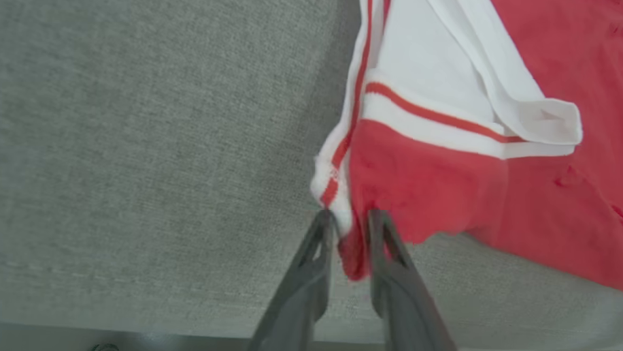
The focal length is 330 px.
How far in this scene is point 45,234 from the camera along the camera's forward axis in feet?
0.369

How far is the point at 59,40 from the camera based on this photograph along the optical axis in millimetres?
102

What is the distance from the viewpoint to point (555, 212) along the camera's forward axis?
0.617 ft

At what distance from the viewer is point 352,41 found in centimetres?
13.6

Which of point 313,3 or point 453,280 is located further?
point 453,280

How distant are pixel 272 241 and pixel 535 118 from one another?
143 millimetres

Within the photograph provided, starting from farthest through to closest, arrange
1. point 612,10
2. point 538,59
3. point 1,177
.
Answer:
point 612,10 → point 538,59 → point 1,177

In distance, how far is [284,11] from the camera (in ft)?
0.409

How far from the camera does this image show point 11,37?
0.320ft

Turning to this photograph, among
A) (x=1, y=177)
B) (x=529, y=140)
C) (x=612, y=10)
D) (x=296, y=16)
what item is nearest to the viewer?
(x=1, y=177)

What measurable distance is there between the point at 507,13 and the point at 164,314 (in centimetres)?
22.0

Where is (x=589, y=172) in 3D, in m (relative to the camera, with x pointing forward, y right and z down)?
(0.207, 0.191, -0.003)

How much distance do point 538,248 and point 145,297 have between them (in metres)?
0.212

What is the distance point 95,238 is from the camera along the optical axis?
0.389 feet

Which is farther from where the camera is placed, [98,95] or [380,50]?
[380,50]

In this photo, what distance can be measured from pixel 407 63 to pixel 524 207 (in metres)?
0.115

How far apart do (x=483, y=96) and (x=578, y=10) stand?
12.4 centimetres

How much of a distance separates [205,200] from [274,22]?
0.070 m

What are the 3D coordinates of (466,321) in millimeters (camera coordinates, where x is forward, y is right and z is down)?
(203, 101, 95)

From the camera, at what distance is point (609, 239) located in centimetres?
20.1

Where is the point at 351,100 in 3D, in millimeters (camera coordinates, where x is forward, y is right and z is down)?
(128, 15, -29)

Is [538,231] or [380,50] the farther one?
[538,231]

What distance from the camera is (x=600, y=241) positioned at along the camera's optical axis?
20.1 cm
